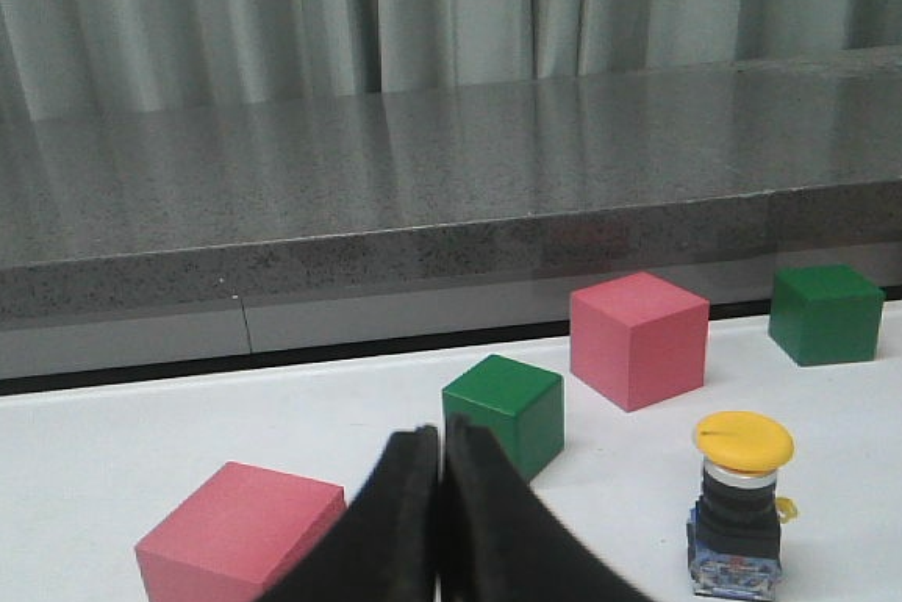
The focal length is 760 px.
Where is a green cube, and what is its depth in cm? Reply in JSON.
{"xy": [505, 413], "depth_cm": 39.4}
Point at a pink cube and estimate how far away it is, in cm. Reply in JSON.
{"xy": [235, 548], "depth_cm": 30.0}
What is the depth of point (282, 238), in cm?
52.2
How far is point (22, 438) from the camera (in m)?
0.497
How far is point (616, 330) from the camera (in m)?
0.457
